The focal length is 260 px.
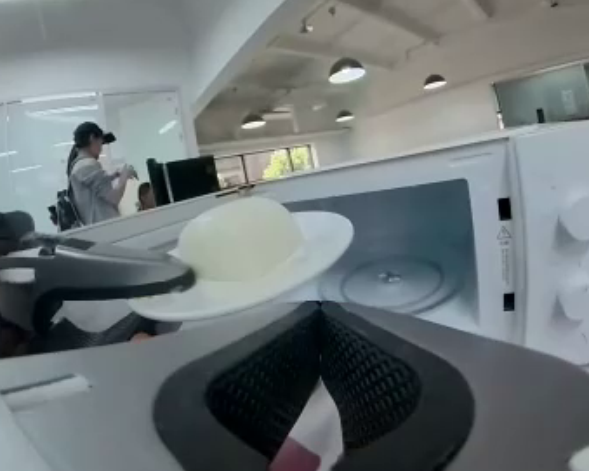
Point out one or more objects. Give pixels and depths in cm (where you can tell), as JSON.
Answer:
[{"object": "small label", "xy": [502, 233], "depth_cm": 21.5}, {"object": "microwave", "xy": [569, 240]}]

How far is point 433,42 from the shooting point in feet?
13.029

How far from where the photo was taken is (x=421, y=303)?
1.125 ft

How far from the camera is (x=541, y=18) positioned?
2.392m

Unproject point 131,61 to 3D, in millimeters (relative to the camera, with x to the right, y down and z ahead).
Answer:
(-2065, -1963, 2485)

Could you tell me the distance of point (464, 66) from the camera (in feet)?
12.508

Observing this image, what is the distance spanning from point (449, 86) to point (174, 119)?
5.083 meters

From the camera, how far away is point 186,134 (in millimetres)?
3095

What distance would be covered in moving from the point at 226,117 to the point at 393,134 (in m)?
3.469

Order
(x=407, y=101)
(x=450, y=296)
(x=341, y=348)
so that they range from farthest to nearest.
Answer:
(x=407, y=101)
(x=450, y=296)
(x=341, y=348)

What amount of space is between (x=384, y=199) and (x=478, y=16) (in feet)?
18.966

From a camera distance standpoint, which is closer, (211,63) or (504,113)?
(211,63)

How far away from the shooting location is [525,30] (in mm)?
2701

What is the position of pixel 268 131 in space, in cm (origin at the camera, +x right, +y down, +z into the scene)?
(-57.1, -211.6, 511.1)

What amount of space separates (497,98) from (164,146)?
580.2cm

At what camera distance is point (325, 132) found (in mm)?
5284

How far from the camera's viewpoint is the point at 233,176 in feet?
15.843

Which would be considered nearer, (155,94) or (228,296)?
(228,296)
